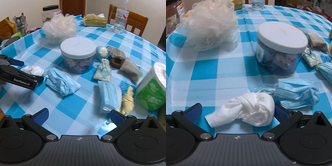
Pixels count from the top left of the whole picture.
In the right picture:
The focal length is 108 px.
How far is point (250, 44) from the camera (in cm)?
25.9
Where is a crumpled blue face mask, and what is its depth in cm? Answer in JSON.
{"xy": [298, 93], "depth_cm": 14.5}
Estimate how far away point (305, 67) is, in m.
0.210
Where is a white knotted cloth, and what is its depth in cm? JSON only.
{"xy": [247, 111], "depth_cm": 12.6}
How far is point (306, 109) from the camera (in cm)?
15.2
